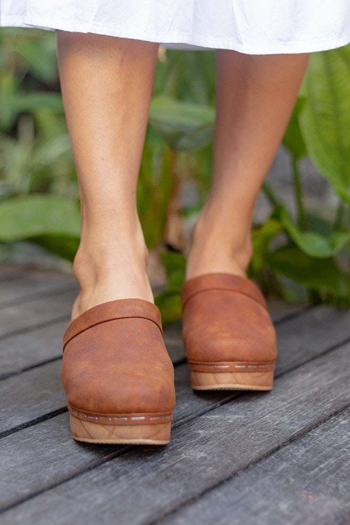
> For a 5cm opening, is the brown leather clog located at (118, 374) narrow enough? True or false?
False.
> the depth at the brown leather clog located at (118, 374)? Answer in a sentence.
The brown leather clog located at (118, 374) sits about 84.9cm away.
